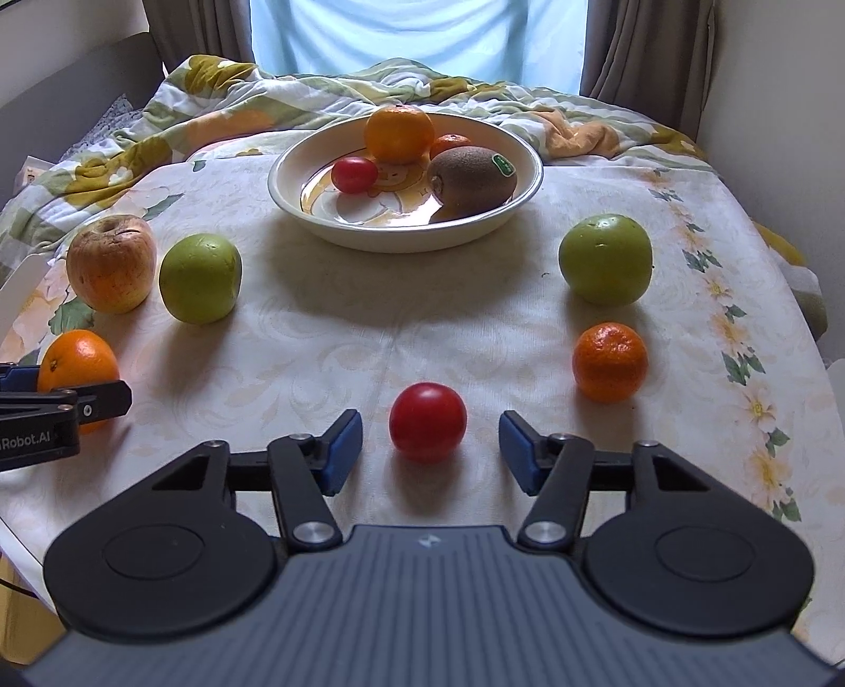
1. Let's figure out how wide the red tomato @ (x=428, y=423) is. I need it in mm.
Something like 30 millimetres.
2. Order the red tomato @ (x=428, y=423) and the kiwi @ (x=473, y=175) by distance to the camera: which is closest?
The red tomato.
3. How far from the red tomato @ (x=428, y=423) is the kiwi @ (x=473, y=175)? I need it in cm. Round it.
Estimated: 16 centimetres.
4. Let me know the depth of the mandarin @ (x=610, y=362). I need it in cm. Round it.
Approximately 16 centimetres.
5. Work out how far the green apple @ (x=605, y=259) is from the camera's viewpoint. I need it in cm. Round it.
I'd estimate 19 centimetres.
